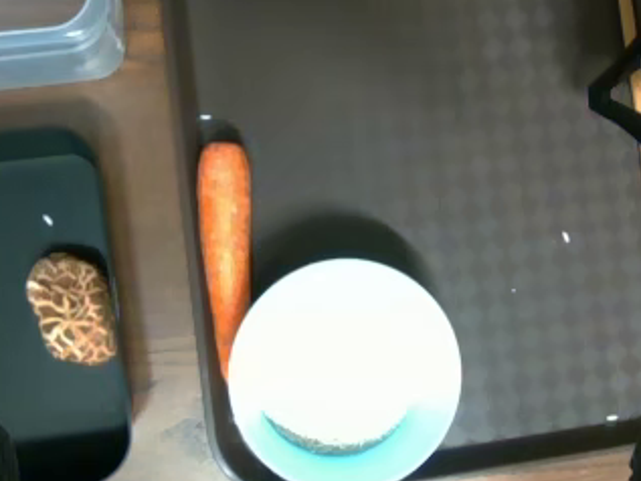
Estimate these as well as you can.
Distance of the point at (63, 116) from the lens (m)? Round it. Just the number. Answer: 0.38
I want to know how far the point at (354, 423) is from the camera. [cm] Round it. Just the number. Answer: 37
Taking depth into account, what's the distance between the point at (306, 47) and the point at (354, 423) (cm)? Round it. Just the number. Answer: 22
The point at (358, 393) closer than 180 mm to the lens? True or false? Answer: false
